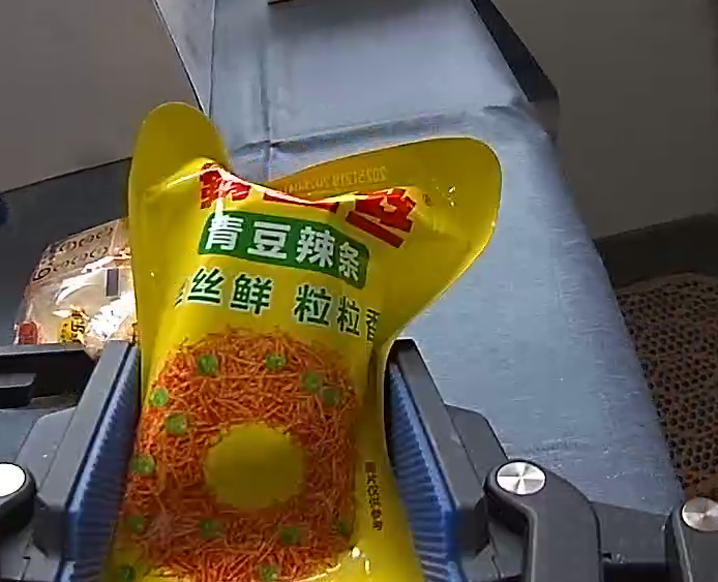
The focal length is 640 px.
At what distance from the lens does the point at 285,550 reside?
9.4 cm

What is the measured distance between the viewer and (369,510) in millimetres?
103

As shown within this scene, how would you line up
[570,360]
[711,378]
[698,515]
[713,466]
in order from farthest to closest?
[711,378] > [713,466] > [570,360] > [698,515]

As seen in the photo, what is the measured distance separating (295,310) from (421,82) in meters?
0.248

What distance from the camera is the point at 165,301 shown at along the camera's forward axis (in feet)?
0.373

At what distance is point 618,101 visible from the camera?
2.166ft

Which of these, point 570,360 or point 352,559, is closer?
point 352,559

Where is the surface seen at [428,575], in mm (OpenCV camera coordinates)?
(11, 41, 86)

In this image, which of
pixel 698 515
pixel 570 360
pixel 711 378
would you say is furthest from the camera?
pixel 711 378

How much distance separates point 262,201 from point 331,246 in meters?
0.016

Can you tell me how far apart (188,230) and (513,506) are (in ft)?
0.250

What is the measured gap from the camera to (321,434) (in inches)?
4.04

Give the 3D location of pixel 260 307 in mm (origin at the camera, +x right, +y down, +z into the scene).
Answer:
(-17, 3, 108)

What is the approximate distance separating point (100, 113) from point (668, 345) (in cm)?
79.6

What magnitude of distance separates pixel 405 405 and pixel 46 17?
0.856ft

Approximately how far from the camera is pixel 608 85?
641 mm

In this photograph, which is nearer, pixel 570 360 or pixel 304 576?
pixel 304 576

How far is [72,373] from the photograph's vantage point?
0.185m

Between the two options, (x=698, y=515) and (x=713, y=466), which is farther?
(x=713, y=466)

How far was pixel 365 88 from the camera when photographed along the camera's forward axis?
0.330 meters

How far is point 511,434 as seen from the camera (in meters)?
0.202

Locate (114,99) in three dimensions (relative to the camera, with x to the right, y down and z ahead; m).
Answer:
(-0.124, -0.097, 0.298)

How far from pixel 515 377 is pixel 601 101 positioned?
1.805 feet
